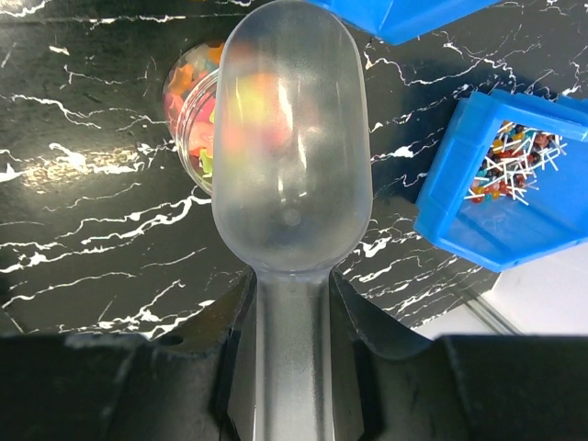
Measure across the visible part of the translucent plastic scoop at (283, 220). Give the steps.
True size ~ 5.1 cm
Edges: (215, 220), (367, 220)
Size in pixels = 367 - 215 = 152 px
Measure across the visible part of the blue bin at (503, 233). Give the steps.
True size ~ 18.0 cm
Edges: (501, 91), (501, 270)
Size in pixels = 270 - 91 = 179 px
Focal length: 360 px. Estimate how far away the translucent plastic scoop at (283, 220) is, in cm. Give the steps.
Distance from the camera = focal length * true size / size in pixels = 360 * 5.1 / 152 = 12.1 cm
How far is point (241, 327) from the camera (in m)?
0.084
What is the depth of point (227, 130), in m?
0.114
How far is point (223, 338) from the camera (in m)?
0.075
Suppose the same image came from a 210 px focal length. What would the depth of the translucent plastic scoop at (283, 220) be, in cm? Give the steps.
Distance from the camera = focal length * true size / size in pixels = 210 * 5.1 / 152 = 7.0 cm
